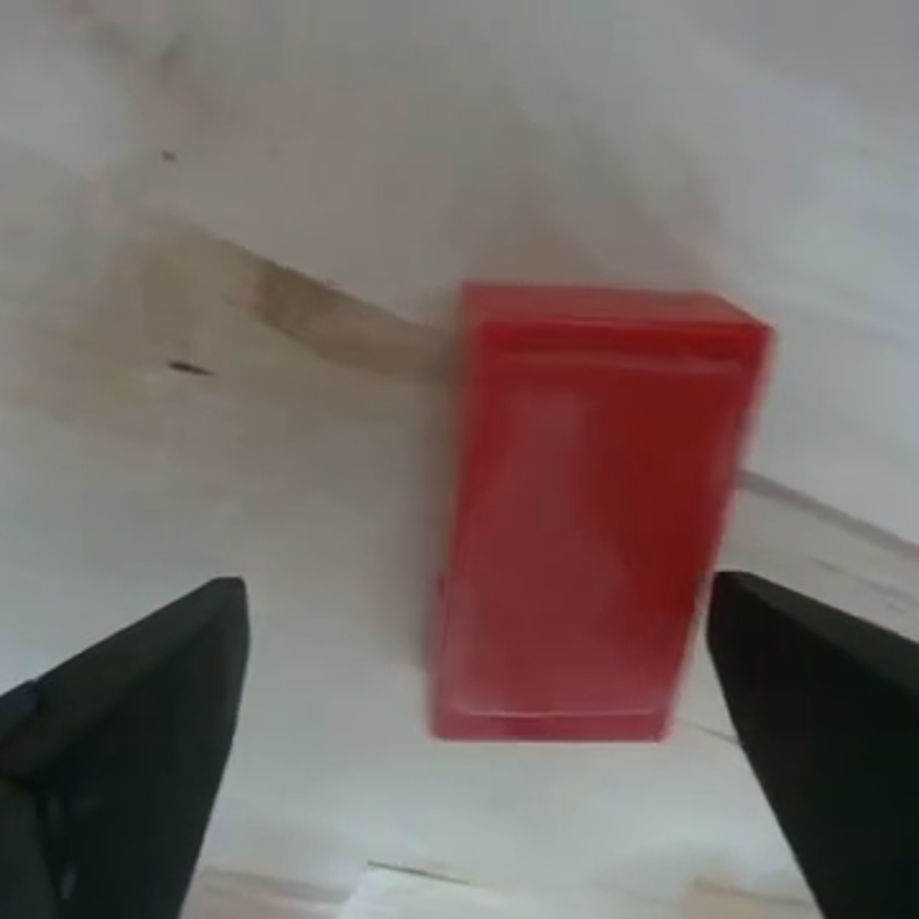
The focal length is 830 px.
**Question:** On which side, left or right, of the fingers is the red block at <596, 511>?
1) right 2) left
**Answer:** 1) right

